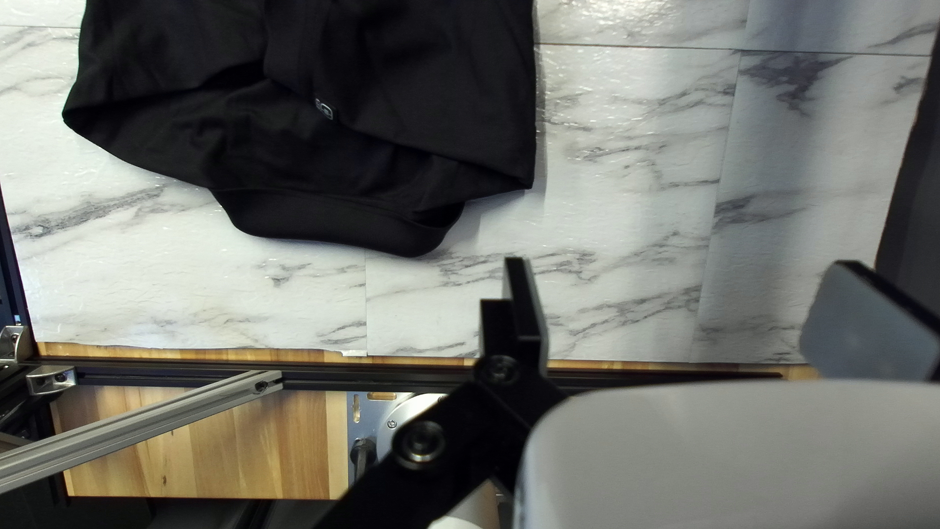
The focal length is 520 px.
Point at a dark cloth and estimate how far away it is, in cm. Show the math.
Location: (338, 109)
Endpoints: (71, 128), (534, 128)
Apparent span = 534 − 71 = 463 px
Actual span ≈ 35.9 cm
Distance = focal length × actual span / apparent span = 520 × 35.9 / 463 = 40.3 cm
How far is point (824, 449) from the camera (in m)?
0.07
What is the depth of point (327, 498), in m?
0.54
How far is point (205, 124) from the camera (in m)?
0.40
